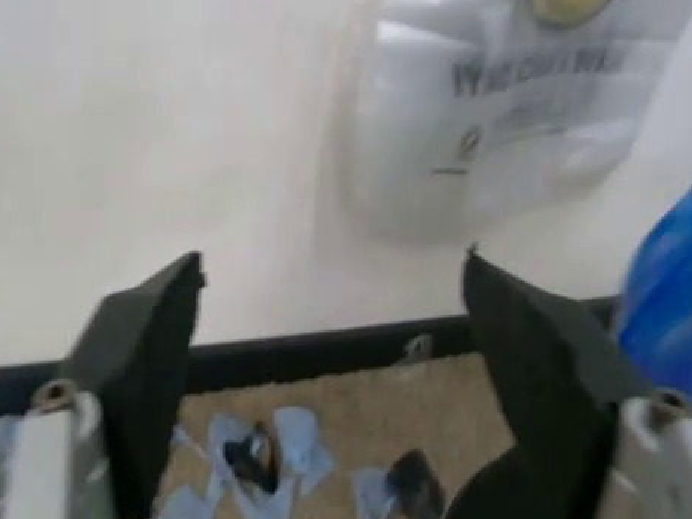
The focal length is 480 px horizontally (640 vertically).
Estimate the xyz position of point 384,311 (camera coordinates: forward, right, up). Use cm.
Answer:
(52.4, 4.0, -4.2)

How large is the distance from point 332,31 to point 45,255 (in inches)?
9.54

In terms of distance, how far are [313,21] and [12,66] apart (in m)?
0.187

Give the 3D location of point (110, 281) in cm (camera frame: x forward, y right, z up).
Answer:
(37.2, -19.0, -1.3)

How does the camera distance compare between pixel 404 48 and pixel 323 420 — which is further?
pixel 323 420

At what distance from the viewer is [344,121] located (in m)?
0.348

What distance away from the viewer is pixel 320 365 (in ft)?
1.695

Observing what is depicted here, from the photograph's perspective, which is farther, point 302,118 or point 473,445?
point 473,445

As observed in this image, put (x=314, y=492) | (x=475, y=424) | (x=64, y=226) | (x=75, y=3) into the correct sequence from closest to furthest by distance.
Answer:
(x=75, y=3), (x=64, y=226), (x=314, y=492), (x=475, y=424)

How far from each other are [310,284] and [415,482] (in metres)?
0.191

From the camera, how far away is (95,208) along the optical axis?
1.103ft

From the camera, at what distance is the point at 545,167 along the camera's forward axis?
459 mm

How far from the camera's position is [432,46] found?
0.317 m

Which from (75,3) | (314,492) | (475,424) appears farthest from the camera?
(475,424)

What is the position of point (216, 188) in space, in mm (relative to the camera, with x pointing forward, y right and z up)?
(364, -99, 41)

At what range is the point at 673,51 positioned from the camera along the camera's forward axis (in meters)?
0.473

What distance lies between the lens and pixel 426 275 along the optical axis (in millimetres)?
515

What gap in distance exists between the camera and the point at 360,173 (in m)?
0.349

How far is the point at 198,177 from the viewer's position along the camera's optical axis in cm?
35.5

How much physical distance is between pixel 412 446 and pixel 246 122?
0.323m

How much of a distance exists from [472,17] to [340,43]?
8.6 cm

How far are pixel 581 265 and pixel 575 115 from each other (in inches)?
8.43

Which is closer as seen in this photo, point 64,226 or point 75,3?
point 75,3
